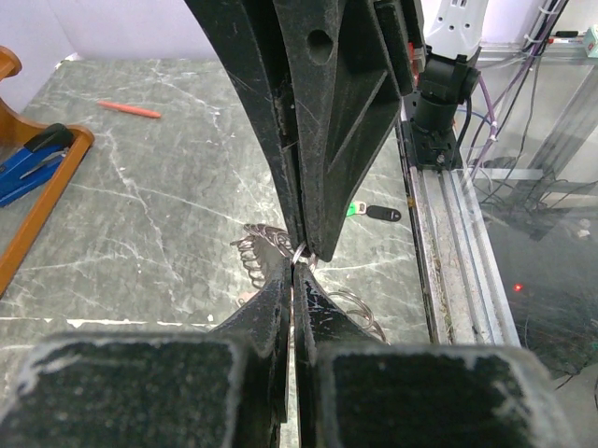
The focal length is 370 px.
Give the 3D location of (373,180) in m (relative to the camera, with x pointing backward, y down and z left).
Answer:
(-0.558, -0.070, -0.114)

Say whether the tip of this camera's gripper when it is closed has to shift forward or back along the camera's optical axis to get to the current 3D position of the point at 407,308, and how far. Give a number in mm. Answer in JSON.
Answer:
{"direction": "forward", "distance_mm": 286}

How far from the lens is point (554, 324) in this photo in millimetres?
416

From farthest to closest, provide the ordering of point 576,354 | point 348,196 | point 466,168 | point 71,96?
1. point 71,96
2. point 466,168
3. point 576,354
4. point 348,196

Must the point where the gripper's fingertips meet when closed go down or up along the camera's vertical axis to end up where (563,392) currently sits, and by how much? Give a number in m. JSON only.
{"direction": "down", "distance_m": 0.153}

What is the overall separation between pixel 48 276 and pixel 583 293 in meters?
0.677

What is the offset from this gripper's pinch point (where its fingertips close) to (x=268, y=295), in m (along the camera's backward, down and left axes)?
(0.044, 0.001, 0.010)

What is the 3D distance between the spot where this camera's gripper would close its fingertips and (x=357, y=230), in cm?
36.5

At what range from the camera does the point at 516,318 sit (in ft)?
1.386

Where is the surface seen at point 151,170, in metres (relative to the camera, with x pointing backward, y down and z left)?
(-0.591, -0.092, 0.237)

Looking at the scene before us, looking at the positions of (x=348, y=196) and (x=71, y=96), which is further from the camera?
(x=71, y=96)

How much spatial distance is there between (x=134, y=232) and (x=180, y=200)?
0.081 meters

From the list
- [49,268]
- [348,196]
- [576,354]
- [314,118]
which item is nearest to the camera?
[314,118]

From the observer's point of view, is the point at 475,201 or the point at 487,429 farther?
the point at 475,201

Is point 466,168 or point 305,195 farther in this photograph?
point 466,168

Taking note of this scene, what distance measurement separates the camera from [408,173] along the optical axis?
57.1 cm

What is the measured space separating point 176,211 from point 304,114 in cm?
45.3

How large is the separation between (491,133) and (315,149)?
587 mm

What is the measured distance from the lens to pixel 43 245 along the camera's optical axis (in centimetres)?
51.0

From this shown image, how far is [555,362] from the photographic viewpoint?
393 mm

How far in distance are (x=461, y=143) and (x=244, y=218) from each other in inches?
14.43

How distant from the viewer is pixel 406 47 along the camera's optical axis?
0.466 ft

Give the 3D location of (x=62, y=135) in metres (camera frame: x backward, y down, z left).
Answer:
(-0.577, -0.145, 0.376)

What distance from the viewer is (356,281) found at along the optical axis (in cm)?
45.9

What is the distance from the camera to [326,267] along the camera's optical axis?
472mm

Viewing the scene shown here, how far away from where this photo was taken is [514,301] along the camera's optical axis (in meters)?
0.435

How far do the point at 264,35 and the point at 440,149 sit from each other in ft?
1.676
